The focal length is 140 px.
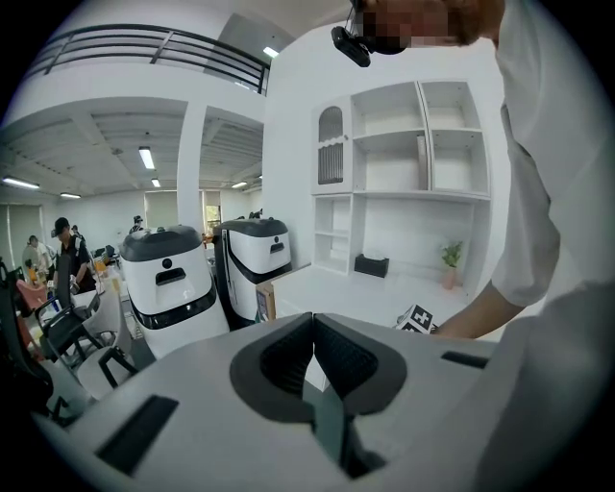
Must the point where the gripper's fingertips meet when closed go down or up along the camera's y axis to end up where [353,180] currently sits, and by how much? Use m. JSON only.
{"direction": "up", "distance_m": 0.403}

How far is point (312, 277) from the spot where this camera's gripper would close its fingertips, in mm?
774

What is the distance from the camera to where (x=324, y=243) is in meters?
1.088

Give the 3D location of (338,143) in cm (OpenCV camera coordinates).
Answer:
(17.4, -58.5, 74.3)

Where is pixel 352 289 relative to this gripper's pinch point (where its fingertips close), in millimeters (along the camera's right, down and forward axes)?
(219, 192, 614)

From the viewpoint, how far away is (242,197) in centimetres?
518.7

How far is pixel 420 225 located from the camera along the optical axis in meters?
0.746

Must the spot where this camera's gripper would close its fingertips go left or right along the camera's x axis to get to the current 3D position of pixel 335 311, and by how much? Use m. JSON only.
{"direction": "right", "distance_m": 0.104}

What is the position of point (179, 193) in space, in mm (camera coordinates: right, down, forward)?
(-1203, -460, 1037)

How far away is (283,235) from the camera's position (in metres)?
1.249

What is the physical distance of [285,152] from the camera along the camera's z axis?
1.325 metres

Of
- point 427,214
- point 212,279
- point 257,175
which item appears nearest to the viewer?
point 427,214

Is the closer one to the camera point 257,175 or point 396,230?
point 396,230

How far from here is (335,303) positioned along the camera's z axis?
619 mm

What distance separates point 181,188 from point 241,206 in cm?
449.5

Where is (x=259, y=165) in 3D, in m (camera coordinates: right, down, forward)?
(-1.360, -2.153, 3.628)

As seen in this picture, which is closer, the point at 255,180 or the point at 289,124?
the point at 289,124

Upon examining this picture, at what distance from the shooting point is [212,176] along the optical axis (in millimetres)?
4050

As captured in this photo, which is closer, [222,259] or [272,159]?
[222,259]

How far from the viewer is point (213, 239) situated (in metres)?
1.166

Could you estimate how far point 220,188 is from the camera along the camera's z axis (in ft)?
15.364

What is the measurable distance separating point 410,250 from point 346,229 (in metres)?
0.482

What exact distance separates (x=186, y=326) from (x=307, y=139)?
5.413 ft

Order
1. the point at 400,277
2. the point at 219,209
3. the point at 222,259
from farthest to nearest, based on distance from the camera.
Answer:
the point at 219,209 → the point at 222,259 → the point at 400,277

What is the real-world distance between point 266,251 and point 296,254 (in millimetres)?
403

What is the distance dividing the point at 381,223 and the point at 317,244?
0.461m

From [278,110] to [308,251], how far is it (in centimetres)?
163.9
